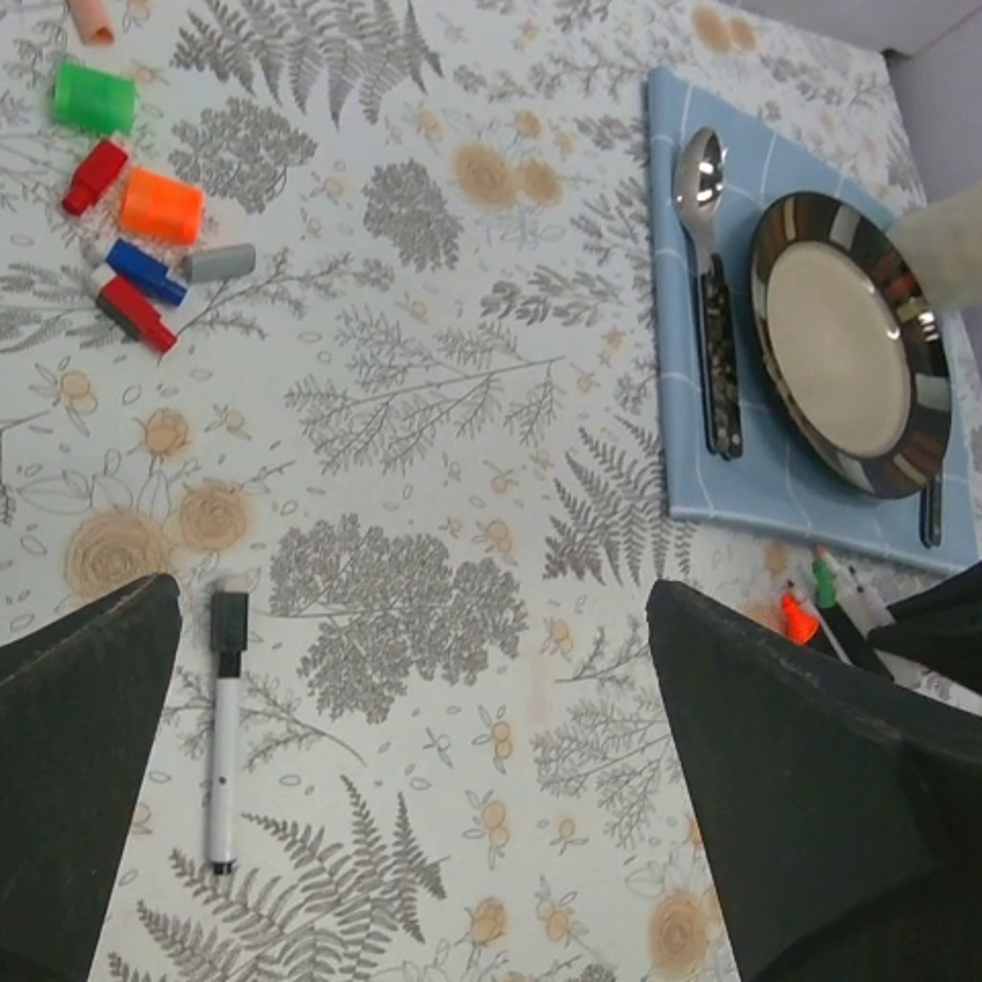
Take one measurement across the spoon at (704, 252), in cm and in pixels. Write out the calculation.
Physical size ≈ 20.6 cm
Opposite edges: (697, 134), (716, 453)
Size in the image = sqrt((716 - 697)^2 + (453 - 134)^2) = 320 px
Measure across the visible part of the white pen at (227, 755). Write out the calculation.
Physical size ≈ 10.5 cm
Opposite edges: (226, 874), (229, 592)
Size in the image = sqrt((229 - 226)^2 + (874 - 592)^2) = 282 px
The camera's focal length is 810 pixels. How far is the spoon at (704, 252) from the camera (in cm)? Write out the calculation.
Distance = focal length * physical size / size in the image = 810 * 20.6 / 320 = 52.1 cm
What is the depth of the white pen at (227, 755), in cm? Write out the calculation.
Distance = focal length * physical size / size in the image = 810 * 10.5 / 282 = 30.2 cm
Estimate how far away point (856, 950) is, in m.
0.08
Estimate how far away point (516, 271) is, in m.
0.44
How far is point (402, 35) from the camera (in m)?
0.44
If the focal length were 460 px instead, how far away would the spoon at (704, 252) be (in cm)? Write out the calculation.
Distance = focal length * physical size / size in the image = 460 * 20.6 / 320 = 29.6 cm
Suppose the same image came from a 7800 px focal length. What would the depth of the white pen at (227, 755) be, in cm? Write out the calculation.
Distance = focal length * physical size / size in the image = 7800 * 10.5 / 282 = 290.4 cm
